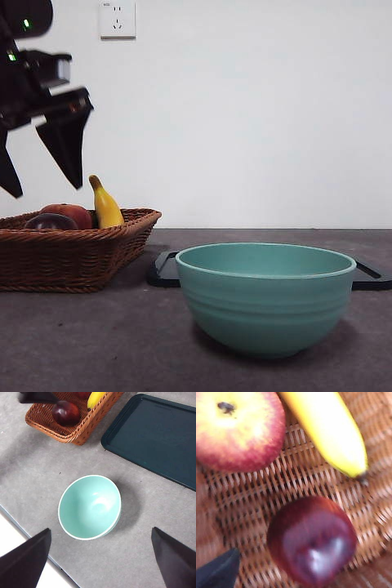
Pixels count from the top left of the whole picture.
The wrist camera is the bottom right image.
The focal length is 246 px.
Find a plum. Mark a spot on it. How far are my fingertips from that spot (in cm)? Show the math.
Where the fingertips would meet: at (322, 553), depth ~ 12.3 cm
Plum: at (312, 540), depth ~ 15.3 cm
Forward = object depth - fingertip depth = 15.3 - 12.3 = 3.0 cm
Right of the fingertips ~ -0.6 cm
Down from the fingertips ~ -0.1 cm
Distance = sqrt(forward**2 + right**2 + down**2) = sqrt(3.0**2 + (-0.6)**2 + (-0.1)**2) = 3.1 cm
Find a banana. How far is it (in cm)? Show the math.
Location: (321, 417)
Edges: (302, 425), (342, 399)
Apparent size = sqrt((342 - 302)**2 + (425 - 399)**2) = 48 px
Real size ~ 3.8 cm
Distance = focal length * real size / apparent size = 246 * 3.8 / 48 = 19.5 cm
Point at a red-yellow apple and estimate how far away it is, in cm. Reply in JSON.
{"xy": [231, 417], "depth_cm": 14.9}
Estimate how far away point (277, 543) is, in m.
0.16
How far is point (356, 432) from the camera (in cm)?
18.9
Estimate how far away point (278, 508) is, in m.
0.21
